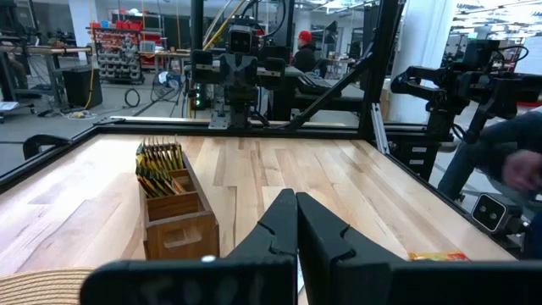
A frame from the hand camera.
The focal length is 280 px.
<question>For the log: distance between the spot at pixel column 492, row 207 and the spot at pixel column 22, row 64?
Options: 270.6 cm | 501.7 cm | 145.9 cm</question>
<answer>501.7 cm</answer>
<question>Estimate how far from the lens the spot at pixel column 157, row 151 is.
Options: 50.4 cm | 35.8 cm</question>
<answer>50.4 cm</answer>
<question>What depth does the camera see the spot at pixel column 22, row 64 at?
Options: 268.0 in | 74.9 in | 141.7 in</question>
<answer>141.7 in</answer>
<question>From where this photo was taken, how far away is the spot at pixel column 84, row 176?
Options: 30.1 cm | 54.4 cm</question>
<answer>54.4 cm</answer>
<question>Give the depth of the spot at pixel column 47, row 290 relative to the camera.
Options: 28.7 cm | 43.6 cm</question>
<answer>28.7 cm</answer>
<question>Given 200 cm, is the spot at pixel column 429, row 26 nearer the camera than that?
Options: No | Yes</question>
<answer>No</answer>
